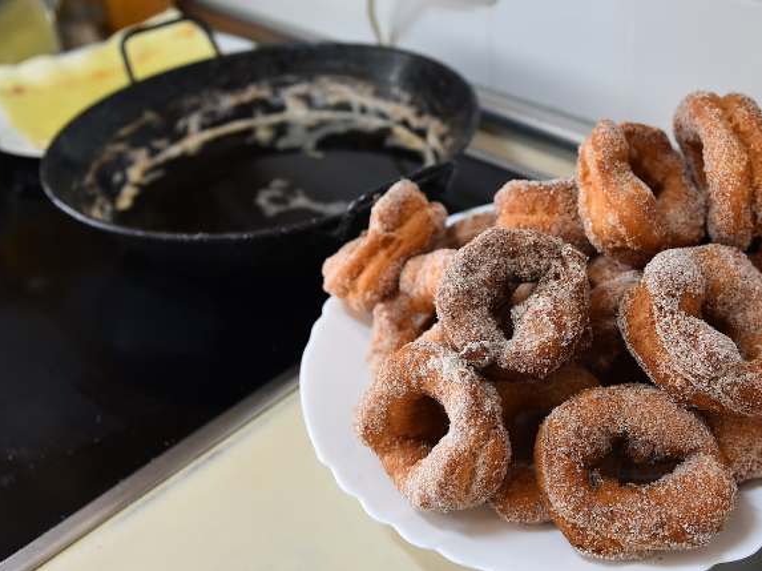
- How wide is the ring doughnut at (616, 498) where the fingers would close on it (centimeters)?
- 8.9 cm
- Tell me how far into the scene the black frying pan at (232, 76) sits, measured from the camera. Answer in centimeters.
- 88.8 cm
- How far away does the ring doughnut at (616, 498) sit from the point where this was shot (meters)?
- 0.574 m
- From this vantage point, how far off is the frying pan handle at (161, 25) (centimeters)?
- 84.7 cm
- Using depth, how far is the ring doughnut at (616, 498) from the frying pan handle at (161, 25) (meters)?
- 0.455 m
